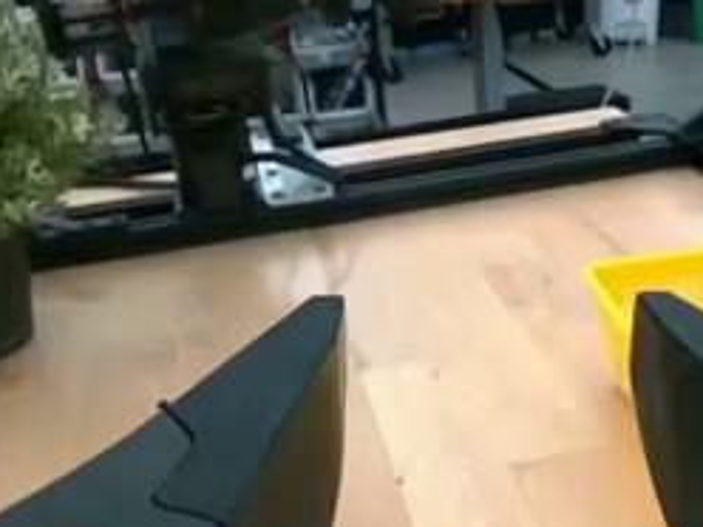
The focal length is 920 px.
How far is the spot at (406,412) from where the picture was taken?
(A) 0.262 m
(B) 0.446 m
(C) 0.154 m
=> B
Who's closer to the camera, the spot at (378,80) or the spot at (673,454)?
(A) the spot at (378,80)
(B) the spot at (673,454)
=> B
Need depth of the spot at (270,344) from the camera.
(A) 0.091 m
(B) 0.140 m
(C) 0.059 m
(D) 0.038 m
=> A
